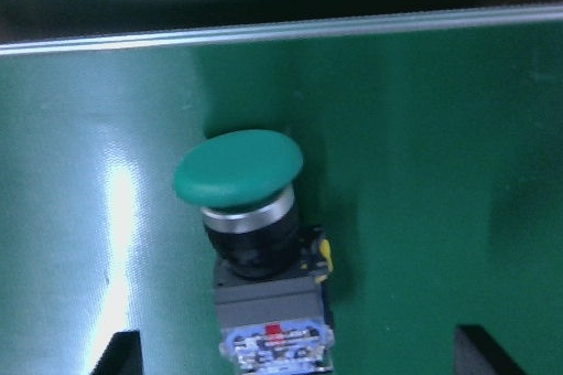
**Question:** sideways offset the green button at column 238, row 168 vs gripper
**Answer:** 17 mm to the left.

